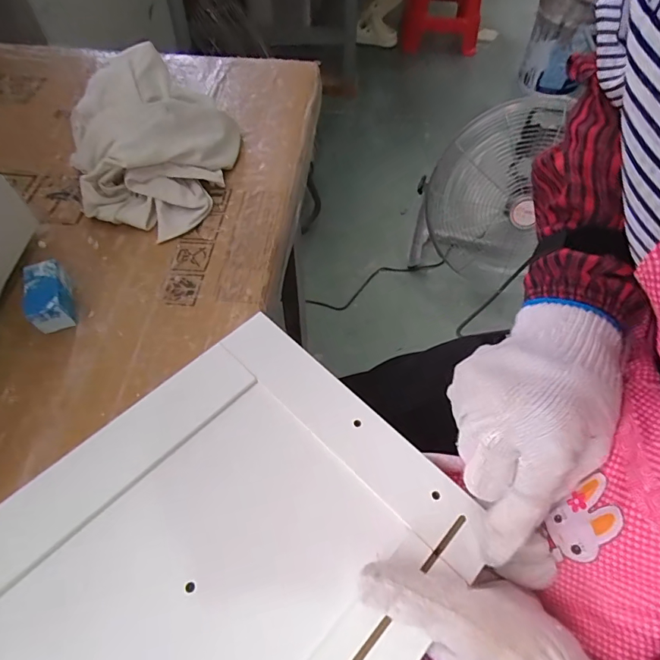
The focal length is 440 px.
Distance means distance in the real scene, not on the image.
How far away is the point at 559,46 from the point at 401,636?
6.684 feet

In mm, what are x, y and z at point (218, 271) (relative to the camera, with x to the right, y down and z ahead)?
(-93, -49, 369)

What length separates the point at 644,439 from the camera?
0.771ft

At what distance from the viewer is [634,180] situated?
7.05 inches

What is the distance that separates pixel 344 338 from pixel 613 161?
1.019m

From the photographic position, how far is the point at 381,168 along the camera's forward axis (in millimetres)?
1717

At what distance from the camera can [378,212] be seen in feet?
5.708

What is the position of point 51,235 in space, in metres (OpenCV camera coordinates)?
(-0.243, -0.083, 0.385)

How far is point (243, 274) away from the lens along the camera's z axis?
36.6cm

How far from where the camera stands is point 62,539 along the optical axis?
238 mm

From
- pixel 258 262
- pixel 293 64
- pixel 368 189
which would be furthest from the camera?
pixel 368 189

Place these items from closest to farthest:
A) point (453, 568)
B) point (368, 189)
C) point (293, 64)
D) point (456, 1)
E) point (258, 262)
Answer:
point (453, 568)
point (258, 262)
point (293, 64)
point (368, 189)
point (456, 1)

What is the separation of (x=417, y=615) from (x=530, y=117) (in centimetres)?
115.3

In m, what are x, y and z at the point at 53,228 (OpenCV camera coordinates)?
(-0.244, -0.089, 0.389)

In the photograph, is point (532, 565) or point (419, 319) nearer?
point (532, 565)

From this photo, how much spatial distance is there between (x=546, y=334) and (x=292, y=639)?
21.8cm

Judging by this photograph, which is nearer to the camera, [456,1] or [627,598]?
[627,598]

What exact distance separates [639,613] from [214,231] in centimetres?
39.1

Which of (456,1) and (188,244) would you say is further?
(456,1)

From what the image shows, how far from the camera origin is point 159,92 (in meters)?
0.398

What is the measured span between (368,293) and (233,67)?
0.863 m

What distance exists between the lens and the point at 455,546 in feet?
0.823

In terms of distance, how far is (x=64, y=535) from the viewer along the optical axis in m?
0.239
